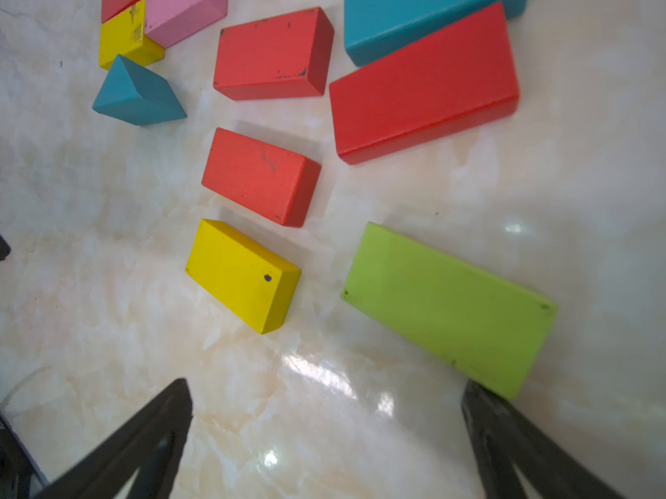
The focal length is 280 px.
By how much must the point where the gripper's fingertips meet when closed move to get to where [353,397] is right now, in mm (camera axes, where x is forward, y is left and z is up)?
(24, -10, -11)

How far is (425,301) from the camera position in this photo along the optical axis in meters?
0.09

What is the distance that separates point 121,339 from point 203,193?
12.8cm

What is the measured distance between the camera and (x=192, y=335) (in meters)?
0.17

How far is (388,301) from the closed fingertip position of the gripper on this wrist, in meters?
0.04

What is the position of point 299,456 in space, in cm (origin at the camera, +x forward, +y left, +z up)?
(13.3, 1.6, -9.0)

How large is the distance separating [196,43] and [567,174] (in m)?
0.21

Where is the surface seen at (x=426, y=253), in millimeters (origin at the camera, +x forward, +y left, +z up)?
(92, -30, -1)

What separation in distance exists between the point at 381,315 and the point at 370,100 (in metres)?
0.07

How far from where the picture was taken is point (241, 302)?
13.0cm

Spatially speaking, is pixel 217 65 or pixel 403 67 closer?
pixel 403 67

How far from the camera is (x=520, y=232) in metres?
0.10

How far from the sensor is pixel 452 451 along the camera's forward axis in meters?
0.10

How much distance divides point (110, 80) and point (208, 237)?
118mm

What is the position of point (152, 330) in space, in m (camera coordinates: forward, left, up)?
(0.188, 0.122, -0.051)

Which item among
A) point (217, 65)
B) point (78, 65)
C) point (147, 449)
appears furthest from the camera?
point (78, 65)

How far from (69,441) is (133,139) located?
0.25 m

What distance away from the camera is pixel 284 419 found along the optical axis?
0.451 ft

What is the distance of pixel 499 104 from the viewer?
85 mm

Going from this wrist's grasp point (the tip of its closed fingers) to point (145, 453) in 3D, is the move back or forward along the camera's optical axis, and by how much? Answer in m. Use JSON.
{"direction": "back", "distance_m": 0.029}

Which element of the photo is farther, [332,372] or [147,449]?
[332,372]

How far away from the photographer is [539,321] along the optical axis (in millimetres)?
78

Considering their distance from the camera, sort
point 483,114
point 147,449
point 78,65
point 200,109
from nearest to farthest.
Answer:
point 147,449
point 483,114
point 200,109
point 78,65

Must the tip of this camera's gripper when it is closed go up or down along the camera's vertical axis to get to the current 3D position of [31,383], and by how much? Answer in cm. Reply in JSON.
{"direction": "down", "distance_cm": 8.0}

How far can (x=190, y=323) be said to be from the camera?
0.17 metres

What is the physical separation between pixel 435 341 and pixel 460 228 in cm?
3.9

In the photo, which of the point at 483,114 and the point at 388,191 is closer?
the point at 483,114
